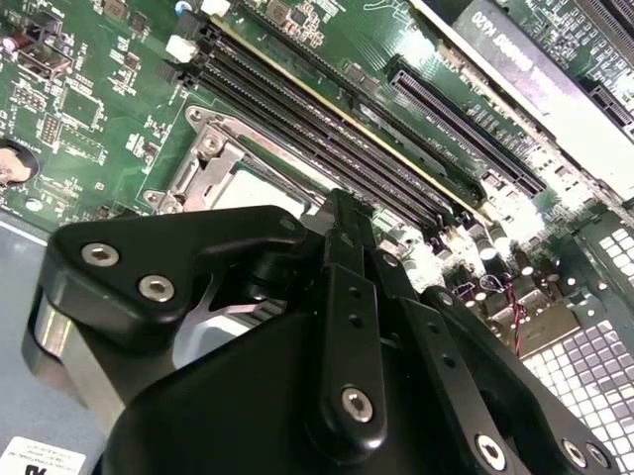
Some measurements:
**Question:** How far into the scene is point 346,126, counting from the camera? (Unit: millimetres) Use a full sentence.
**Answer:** In this image, the depth of point 346,126 is roughly 173 mm.

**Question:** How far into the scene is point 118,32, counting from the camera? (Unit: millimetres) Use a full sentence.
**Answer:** In this image, the depth of point 118,32 is roughly 156 mm.

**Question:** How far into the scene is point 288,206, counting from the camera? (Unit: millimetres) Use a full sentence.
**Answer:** In this image, the depth of point 288,206 is roughly 195 mm.

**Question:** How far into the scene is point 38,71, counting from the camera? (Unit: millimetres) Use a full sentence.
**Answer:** In this image, the depth of point 38,71 is roughly 156 mm.

